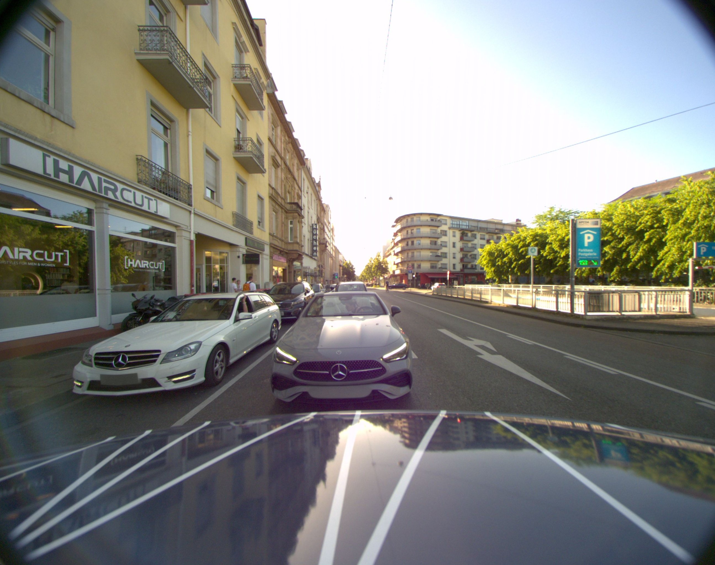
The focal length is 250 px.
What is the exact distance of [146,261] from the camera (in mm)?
11112

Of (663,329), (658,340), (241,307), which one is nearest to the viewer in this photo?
(241,307)

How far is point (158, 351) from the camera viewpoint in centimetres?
354

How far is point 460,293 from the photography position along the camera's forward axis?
21.1 m

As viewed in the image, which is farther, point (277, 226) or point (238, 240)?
point (277, 226)

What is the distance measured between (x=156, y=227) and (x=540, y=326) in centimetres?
1426

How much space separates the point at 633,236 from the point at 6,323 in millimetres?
29475

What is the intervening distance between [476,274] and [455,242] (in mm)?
10924

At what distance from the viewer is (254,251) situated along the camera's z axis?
16420 millimetres

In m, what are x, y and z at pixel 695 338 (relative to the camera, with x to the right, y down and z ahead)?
(9.47, 1.50, 7.06)

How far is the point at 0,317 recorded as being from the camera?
15.9ft

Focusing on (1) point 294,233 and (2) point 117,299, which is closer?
(2) point 117,299

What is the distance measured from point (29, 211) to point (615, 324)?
60.9 ft

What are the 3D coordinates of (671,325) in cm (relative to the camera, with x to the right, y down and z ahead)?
(1075, 136, 864)

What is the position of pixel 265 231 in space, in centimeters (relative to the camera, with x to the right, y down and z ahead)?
(-682, -393, 1825)

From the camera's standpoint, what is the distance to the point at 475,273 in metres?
68.0

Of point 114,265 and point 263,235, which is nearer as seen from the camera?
point 263,235

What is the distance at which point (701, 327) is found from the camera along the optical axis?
808 cm

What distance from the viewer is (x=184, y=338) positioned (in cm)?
397

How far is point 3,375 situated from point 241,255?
10.7 m

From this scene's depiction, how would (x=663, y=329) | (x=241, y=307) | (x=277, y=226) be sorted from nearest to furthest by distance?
(x=241, y=307) → (x=663, y=329) → (x=277, y=226)

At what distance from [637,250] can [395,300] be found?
17334mm

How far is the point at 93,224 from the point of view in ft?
21.5
